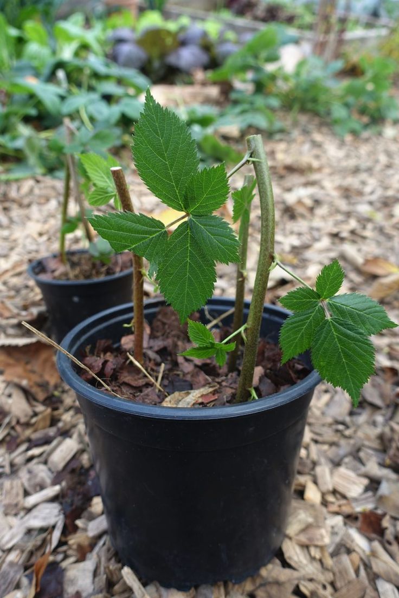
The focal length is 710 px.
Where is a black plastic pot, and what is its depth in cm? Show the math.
Pixel: (191, 468)
Edge pixels: (103, 312), (253, 571)
Size in the image = sqrt((253 - 103)^2 + (571 - 312)^2) = 299 px
True size: about 23.1 cm
Distance from the camera = focal length * true size / size in the image = 710 * 23.1 / 299 = 54.9 cm
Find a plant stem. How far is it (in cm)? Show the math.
Pixel: (262, 264)
Edge pixels: (244, 401), (260, 135)
Size in the image = sqrt((260 - 244)^2 + (401 - 135)^2) = 266 px
True size: about 18.6 cm
Distance from the camera = focal length * true size / size in the image = 710 * 18.6 / 266 = 49.6 cm
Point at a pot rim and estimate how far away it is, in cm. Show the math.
Pixel: (166, 410)
Edge pixels: (57, 365), (310, 390)
Size in the image = sqrt((310 - 57)^2 + (390 - 365)^2) = 254 px
True size: about 18.0 cm
Distance from the camera = focal length * true size / size in the image = 710 * 18.0 / 254 = 50.3 cm
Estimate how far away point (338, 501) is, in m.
0.700
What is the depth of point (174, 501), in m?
0.539
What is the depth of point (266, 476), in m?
0.553
